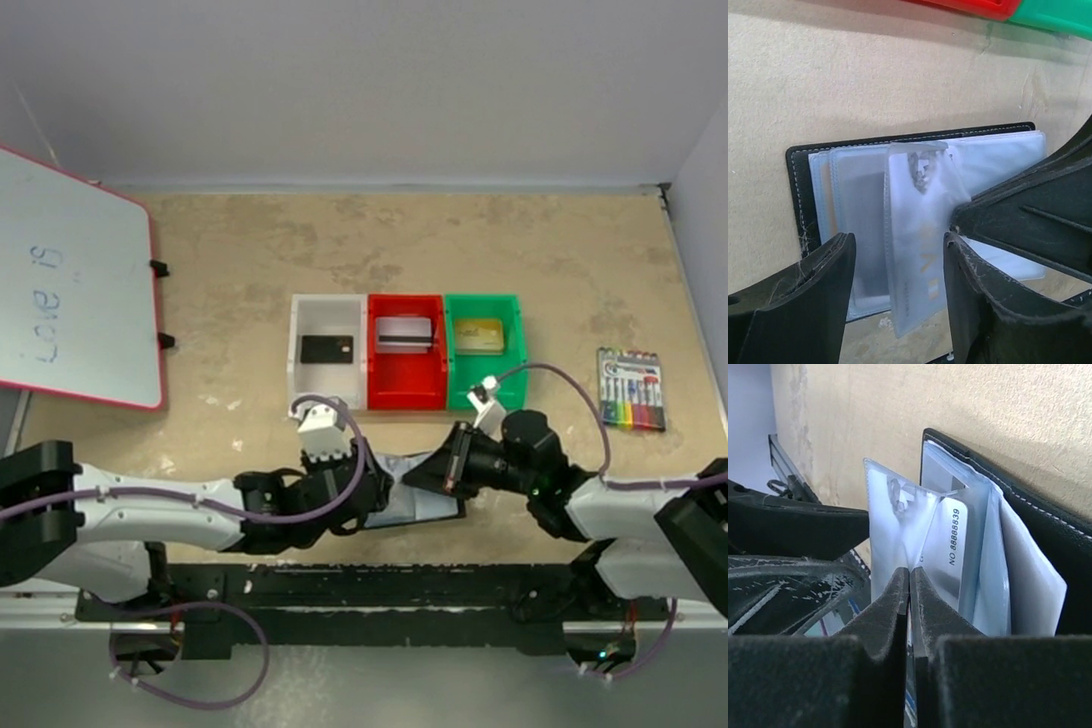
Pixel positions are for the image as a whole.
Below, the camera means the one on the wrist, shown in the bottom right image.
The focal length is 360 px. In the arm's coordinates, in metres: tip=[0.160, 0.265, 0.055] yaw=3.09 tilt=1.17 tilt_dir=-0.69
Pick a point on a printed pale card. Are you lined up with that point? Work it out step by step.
Printed pale card: at (952, 549)
Going straight down, the gripper lands at: (995, 554)
Error right in the image ≈ 0.014 m (as if seen from straight overhead; perspective puts the point's pixel left of the landing spot)
Error up in the image ≈ 0.014 m
Image right, in the arm's axes = (cos(yaw), sin(yaw)) = (cos(3.09), sin(3.09)) = (-0.999, 0.052)
Image up, in the arm's axes = (-sin(yaw), cos(yaw)) = (-0.052, -0.999)
Move = error right × image right + error up × image up = 0.014 × (-0.999, 0.052) + 0.014 × (-0.052, -0.999) = (-0.015, -0.013) m
Target = tip + move = (0.160, 0.265) + (-0.015, -0.013) = (0.145, 0.252) m
Distance to move = √((-0.015)² + (-0.013)²) = 0.01985 m
Lined up (within 0.02 m)? 0.01985 < 0.02, so yes
